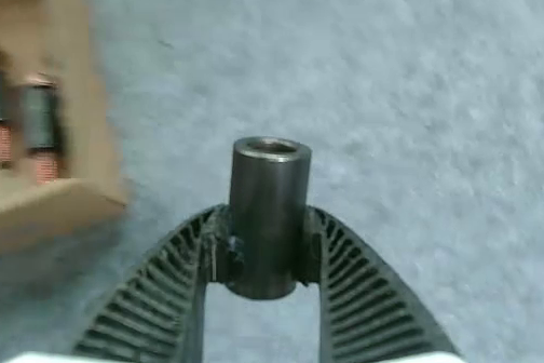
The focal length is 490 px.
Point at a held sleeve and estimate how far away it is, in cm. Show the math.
Position in the image: (270, 185)
Endpoints: (256, 299), (274, 137)
Span in the image = sqrt((274 - 256)^2 + (299 - 137)^2) = 163 px
Real span ≈ 4.0 cm
Depth = focal length * real span / span in the image = 490 * 4.0 / 163 = 12.0 cm
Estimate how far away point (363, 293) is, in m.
0.094
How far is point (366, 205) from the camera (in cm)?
22.9
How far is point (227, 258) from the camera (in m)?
0.117
